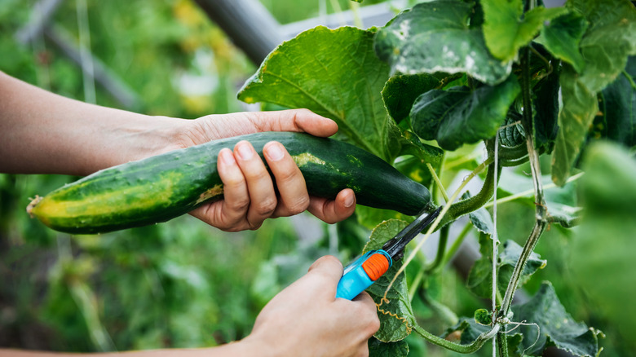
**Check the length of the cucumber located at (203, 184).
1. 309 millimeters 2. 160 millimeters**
1

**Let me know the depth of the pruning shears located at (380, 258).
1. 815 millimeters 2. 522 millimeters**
2

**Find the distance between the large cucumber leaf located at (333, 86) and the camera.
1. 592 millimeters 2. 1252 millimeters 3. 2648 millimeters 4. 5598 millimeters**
1

